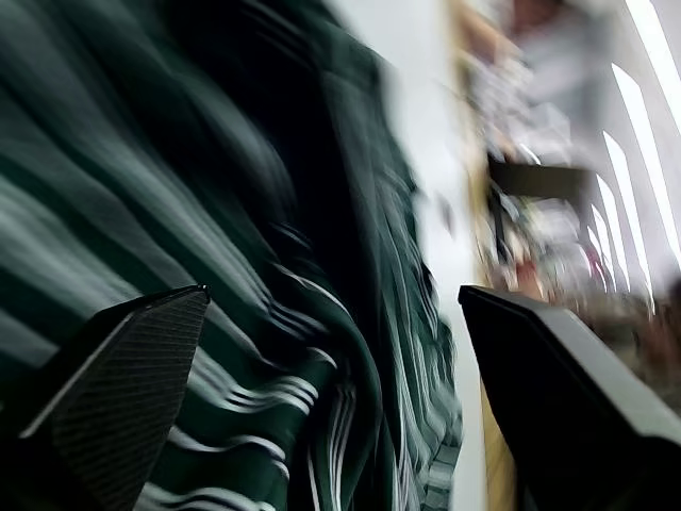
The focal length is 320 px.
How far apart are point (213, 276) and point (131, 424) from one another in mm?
75

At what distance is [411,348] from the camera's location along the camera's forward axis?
24.6 centimetres

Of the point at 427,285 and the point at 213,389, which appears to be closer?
the point at 213,389

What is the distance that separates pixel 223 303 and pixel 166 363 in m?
0.058

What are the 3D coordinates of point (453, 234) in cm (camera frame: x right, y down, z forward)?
(17.4, -6.1, 48.6)

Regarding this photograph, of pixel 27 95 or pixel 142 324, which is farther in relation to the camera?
pixel 27 95

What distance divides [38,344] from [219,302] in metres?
0.057

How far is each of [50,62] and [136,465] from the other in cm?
12.0

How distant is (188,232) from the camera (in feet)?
0.418

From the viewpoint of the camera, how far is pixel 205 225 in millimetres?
134

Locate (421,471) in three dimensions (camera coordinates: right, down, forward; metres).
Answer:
(0.067, 0.155, 0.257)

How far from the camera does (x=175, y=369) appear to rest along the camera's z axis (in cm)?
8.2

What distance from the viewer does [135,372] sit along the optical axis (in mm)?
67

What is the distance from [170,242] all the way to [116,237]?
0.018m

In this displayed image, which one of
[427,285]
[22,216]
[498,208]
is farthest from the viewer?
[498,208]

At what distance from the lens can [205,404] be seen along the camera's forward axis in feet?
0.401

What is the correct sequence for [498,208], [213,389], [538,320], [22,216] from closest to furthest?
[538,320] → [22,216] → [213,389] → [498,208]

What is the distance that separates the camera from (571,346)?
5.9 centimetres

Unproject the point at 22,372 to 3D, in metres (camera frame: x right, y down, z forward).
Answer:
(-0.084, 0.026, 0.085)

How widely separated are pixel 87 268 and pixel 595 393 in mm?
131

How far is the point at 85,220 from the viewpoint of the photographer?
0.102 m

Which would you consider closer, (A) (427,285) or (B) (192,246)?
(B) (192,246)

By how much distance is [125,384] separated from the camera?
2.50 inches
